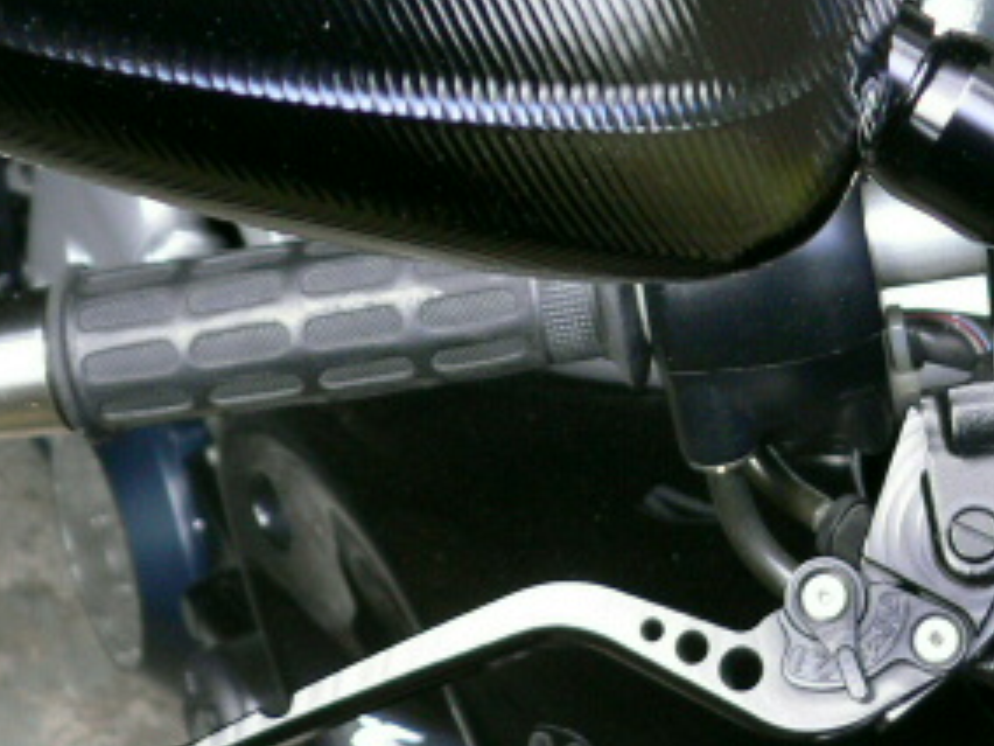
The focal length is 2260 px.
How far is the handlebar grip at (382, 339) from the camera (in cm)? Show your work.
Opposite edges: (51, 357), (632, 301)
True span ≈ 12.9 cm
Apparent span = √((632 - 51)² + (357 - 301)²) = 584 px
Distance from the camera = focal length × true span / apparent span = 2260 × 12.9 / 584 = 49.9 cm
